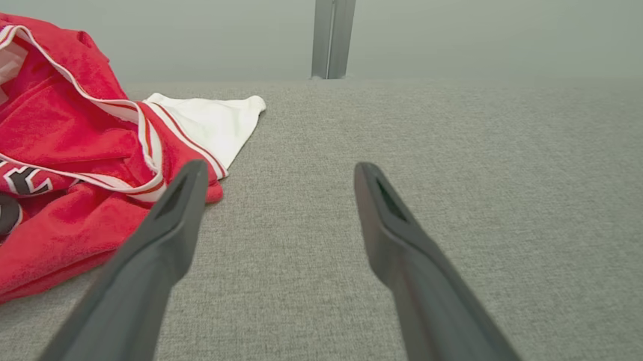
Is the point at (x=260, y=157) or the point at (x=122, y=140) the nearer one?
I'd say the point at (x=122, y=140).
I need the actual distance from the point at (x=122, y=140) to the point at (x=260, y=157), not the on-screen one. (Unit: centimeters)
Somewhere around 10.5 centimetres.
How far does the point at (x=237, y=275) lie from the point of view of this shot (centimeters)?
20.7 centimetres or so.
